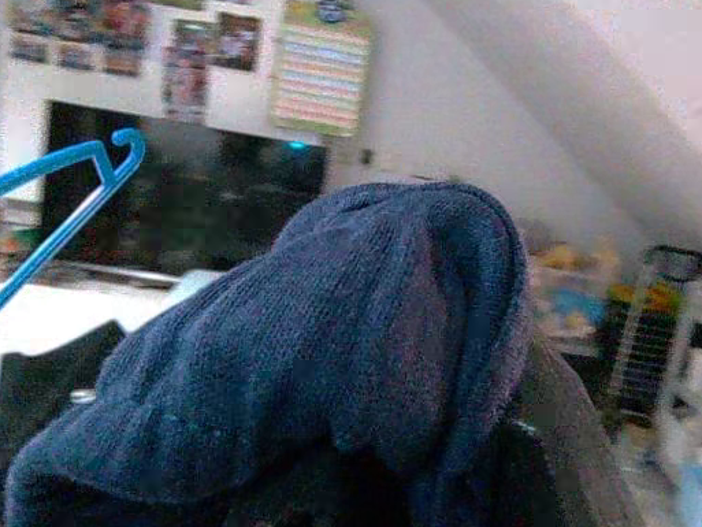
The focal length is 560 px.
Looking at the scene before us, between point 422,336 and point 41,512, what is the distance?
2.08 inches

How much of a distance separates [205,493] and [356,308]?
26 mm

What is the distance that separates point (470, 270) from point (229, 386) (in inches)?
1.24

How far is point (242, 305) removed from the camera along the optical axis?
0.065 metres

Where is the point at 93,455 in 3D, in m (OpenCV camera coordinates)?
(-0.030, 0.022, 0.065)

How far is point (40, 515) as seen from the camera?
2.82 inches

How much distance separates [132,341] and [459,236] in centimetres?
4.5

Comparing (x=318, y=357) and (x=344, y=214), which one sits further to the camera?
(x=344, y=214)

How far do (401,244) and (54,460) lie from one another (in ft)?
0.161

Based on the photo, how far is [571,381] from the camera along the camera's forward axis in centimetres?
7.5

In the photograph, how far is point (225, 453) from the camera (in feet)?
0.202

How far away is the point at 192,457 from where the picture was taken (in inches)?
2.45

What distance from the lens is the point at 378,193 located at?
3.69 inches

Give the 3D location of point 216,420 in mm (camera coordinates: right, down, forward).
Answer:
(-15, 17, 62)

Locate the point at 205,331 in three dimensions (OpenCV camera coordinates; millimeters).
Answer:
(-16, 8, 63)

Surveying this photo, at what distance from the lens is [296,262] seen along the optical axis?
0.067 metres

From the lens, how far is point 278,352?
6.1 cm

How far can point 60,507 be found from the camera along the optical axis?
71mm
